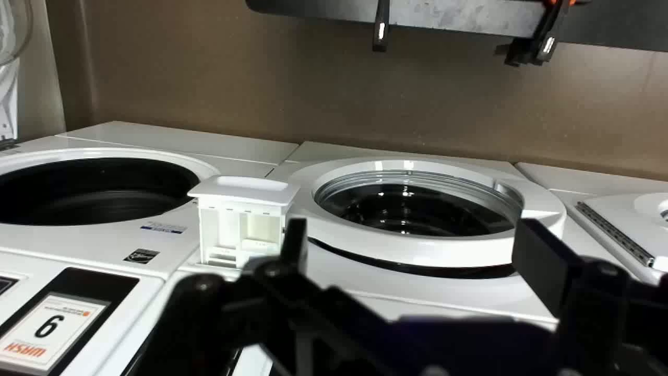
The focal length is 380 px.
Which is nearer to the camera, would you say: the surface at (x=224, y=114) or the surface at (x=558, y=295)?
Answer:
The surface at (x=558, y=295).
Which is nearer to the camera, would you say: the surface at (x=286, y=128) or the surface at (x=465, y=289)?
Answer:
The surface at (x=465, y=289).
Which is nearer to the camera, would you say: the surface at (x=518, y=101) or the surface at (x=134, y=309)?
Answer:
The surface at (x=134, y=309).
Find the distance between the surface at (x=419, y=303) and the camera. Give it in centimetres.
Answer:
Depth: 50.7 cm.
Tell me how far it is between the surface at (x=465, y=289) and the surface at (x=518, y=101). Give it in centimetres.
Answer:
That's roughly 82.1 cm.
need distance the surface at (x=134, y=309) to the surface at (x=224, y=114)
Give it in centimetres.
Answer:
I'd say 92.8 cm.
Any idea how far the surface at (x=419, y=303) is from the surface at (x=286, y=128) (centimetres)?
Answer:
Roughly 89.2 cm in a straight line.
